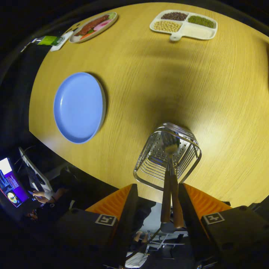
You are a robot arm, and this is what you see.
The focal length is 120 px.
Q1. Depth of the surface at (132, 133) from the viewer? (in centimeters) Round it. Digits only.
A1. 29

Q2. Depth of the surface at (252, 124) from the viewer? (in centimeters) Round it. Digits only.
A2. 16

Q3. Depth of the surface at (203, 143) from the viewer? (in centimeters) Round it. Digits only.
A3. 22

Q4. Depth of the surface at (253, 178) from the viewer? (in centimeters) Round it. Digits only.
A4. 18

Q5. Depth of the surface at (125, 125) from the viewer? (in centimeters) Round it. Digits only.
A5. 29

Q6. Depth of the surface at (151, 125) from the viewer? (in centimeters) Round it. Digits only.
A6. 26

